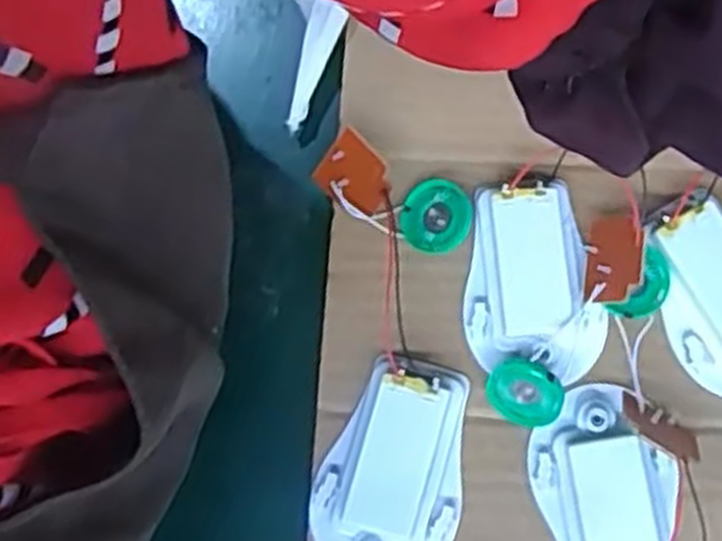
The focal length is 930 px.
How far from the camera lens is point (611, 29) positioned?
200 millimetres

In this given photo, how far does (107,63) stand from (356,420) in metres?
0.171

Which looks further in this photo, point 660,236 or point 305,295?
point 305,295

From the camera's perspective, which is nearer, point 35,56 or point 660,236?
point 35,56

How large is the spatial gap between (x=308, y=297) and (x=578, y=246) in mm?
107

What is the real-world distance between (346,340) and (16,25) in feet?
0.625

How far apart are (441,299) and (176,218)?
0.383ft

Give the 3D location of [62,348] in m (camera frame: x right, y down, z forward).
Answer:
(-0.079, 0.021, 0.268)

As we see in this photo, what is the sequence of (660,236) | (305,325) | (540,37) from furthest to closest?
(305,325), (660,236), (540,37)

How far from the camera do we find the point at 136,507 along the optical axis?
0.979 feet

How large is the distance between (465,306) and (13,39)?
0.653 feet

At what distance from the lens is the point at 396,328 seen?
0.360m

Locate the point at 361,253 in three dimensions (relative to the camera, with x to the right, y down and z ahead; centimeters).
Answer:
(0.1, -0.7, 36.8)

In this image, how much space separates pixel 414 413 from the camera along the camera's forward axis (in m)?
0.341

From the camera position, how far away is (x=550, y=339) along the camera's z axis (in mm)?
340

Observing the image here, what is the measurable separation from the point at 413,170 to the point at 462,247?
3.7cm

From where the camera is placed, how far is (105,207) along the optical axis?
255 mm

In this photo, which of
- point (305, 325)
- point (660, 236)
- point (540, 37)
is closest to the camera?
point (540, 37)

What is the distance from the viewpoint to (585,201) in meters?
0.361

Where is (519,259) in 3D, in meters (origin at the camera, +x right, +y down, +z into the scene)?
(0.061, -0.004, 0.349)

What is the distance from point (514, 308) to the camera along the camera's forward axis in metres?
0.347

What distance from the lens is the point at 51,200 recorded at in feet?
0.783
